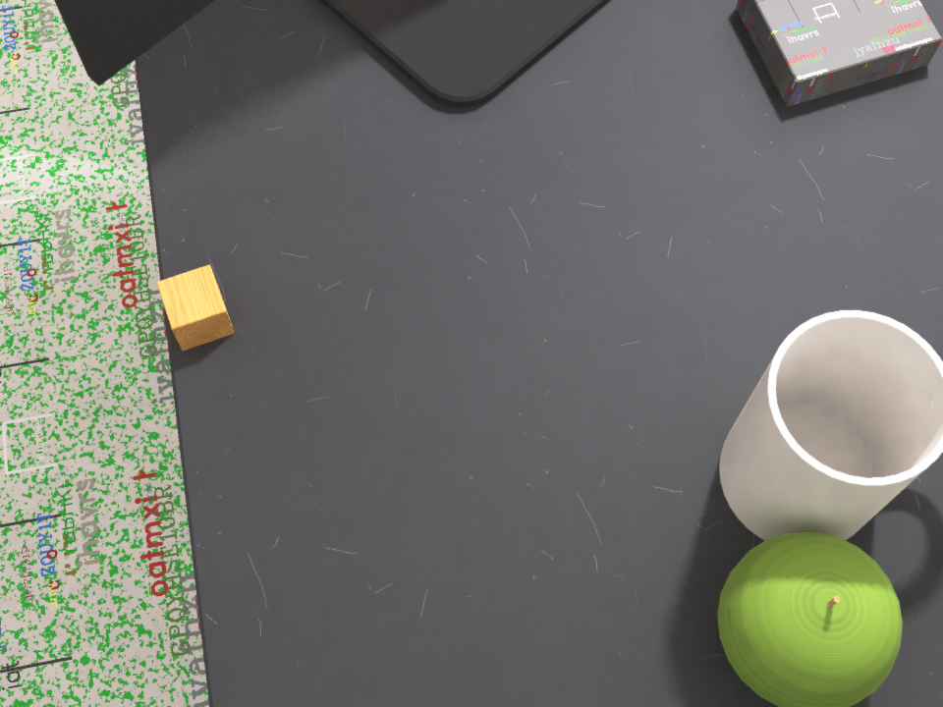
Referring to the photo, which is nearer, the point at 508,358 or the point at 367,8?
the point at 508,358

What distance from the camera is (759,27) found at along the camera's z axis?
2.407 ft

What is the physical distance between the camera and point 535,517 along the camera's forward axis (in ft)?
2.09

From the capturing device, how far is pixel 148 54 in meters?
0.74

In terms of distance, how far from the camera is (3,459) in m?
1.39

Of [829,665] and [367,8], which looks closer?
[829,665]

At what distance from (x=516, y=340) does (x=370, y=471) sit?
0.10 metres

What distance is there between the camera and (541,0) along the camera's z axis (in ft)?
2.45

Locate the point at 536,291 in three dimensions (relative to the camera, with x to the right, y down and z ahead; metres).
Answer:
(0.035, -0.033, 0.686)

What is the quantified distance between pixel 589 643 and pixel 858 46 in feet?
1.18

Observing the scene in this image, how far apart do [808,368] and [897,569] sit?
109 mm

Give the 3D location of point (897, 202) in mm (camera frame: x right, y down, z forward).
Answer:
(233, -82, 709)

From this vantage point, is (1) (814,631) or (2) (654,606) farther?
(2) (654,606)

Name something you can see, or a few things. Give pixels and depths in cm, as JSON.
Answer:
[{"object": "block", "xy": [194, 307], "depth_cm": 64.9}]

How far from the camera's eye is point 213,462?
25.48 inches

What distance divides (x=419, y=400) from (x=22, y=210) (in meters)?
1.00

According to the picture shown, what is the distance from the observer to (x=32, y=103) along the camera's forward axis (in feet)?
5.13

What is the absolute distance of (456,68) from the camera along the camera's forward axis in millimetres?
728
